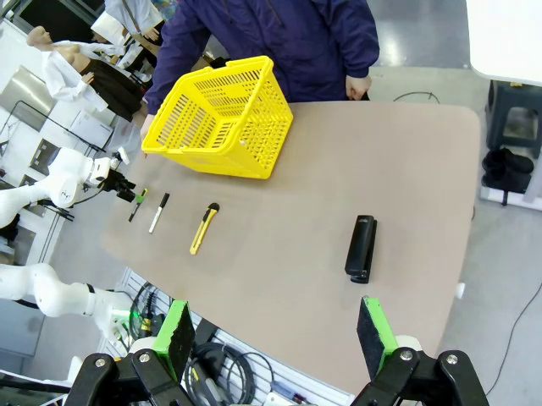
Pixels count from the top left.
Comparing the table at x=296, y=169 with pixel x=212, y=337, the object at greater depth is pixel x=212, y=337.
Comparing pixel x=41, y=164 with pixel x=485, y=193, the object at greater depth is pixel x=41, y=164.
